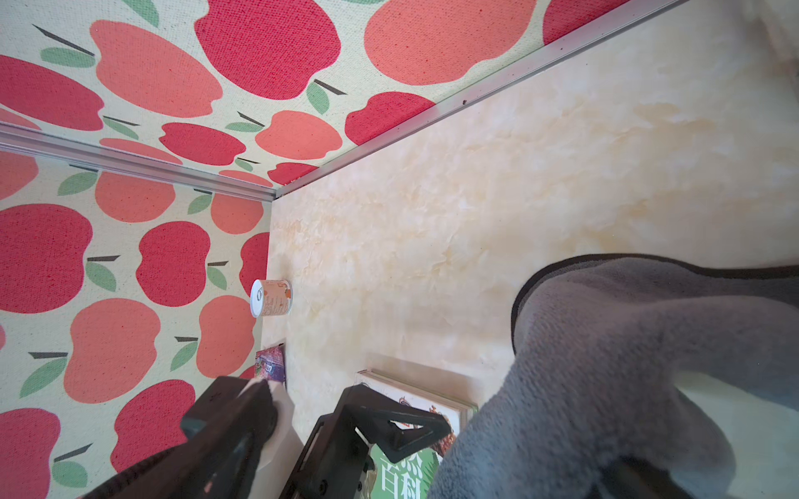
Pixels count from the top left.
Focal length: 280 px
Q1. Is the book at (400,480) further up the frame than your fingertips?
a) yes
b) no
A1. b) no

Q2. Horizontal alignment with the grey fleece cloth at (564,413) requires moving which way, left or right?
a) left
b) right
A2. b) right

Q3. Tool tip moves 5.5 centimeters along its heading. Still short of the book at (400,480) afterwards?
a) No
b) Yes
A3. b) Yes

